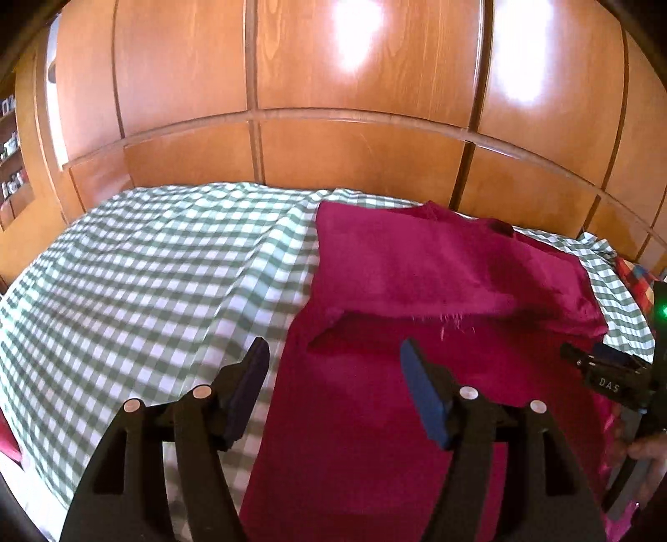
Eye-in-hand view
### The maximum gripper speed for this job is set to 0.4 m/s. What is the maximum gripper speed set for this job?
0.4 m/s.

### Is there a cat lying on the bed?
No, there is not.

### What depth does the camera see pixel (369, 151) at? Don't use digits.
forty-two centimetres

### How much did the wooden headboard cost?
The photo cannot show its price.

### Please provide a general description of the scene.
A piece of dark red fabric lies partly folded on a bed with a checked cover, in front of a curved, glossy wooden panel. Black gripper parts extend into the lower part of the view, and a hand is visible at the right edge, near another black device with a green light.

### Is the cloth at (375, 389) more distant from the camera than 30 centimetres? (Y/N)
N

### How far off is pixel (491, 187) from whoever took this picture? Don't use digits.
forty-one centimetres

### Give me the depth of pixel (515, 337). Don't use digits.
twenty-one centimetres

